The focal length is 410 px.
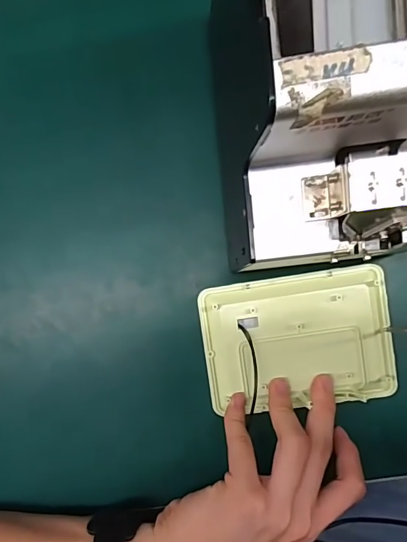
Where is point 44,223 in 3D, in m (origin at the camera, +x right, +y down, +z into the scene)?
(-0.130, -0.036, 0.326)

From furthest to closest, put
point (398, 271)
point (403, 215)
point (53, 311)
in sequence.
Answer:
point (398, 271) → point (53, 311) → point (403, 215)

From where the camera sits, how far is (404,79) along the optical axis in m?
0.198

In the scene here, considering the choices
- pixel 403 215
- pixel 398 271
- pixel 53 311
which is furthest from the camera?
pixel 398 271

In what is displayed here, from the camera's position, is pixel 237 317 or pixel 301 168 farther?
pixel 237 317

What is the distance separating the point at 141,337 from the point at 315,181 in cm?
16.2

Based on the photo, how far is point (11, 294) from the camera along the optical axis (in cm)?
31.0

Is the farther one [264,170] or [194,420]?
[194,420]

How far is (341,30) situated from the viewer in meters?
0.219

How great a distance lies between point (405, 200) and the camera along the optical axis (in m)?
0.241

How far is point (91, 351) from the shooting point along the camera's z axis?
1.017 ft

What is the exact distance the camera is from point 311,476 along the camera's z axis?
10.51 inches

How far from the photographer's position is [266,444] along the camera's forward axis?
288 mm

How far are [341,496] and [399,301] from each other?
0.154 m

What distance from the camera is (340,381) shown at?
315 millimetres

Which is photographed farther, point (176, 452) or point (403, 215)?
point (176, 452)

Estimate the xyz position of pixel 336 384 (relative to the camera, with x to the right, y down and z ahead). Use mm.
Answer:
(96, 87, 315)

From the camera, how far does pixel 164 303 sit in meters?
0.322

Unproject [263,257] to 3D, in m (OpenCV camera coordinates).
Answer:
(0.033, -0.005, 0.255)

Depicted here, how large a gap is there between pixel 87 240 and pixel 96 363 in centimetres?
10.0

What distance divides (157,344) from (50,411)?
0.105m

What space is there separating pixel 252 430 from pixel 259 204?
0.514ft

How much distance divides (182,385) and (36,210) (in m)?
0.186
